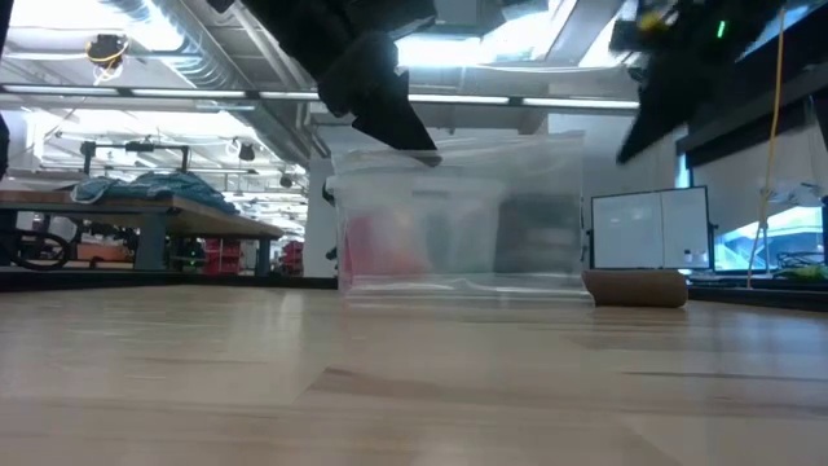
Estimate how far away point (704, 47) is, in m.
0.37
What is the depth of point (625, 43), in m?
0.40
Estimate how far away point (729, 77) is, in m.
0.32
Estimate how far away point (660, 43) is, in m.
0.39
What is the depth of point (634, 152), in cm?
40.5
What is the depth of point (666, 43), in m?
0.38
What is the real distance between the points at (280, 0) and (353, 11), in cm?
5.2
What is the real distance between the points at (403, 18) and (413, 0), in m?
0.02
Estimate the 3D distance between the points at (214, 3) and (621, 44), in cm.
35.8
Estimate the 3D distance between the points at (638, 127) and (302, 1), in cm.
31.1
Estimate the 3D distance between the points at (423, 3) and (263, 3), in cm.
11.5
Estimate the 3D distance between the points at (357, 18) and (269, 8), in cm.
6.3
